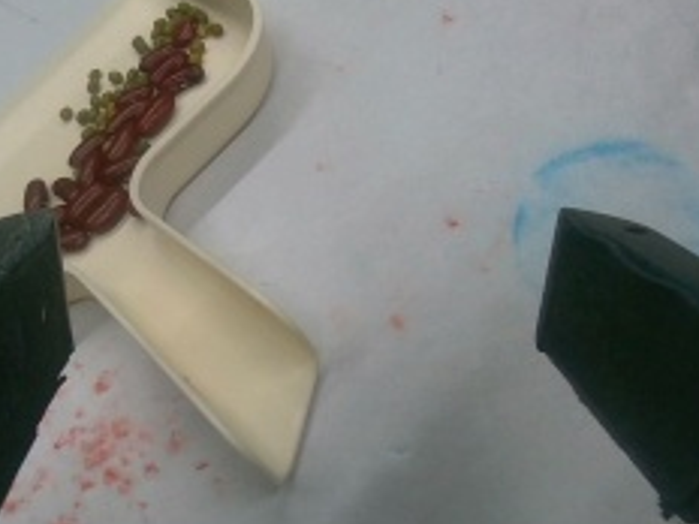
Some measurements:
For pixel (366, 242) and pixel (498, 456), which is farther from the camera?

pixel (366, 242)

What's farther from the viewpoint: pixel (369, 432) or pixel (471, 206)?

pixel (471, 206)

what depth is pixel (381, 362) at

150 mm

What is the distance between pixel (381, 362) and pixel (471, 206), measured point to point?

46 mm

What's the distance to pixel (224, 347) from the camera position?

161 mm

Work out how far pixel (366, 242) is from pixel (224, 347).

44 mm

How far back from the lens is pixel (260, 468)?

141 mm

